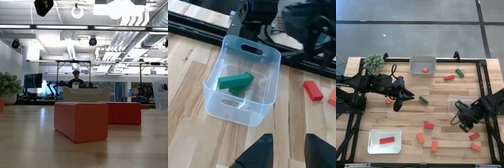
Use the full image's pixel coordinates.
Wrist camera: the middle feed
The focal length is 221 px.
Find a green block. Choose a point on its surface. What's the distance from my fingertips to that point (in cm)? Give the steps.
Where the fingertips would meet: pixel (292, 145), depth ≈ 11.0 cm
Green block: pixel (235, 81), depth ≈ 49.4 cm
Forward = object depth - fingertip depth = 49.4 - 11.0 = 38.4 cm
Right of the fingertips ≈ -9.2 cm
Down from the fingertips ≈ -7.5 cm
Total distance = √(forward² + right² + down²) = √(38.4² + (-9.2)² + (-7.5)²) = 40.2 cm
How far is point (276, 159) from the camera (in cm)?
42.7
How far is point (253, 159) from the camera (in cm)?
7.6
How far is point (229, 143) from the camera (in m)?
0.422
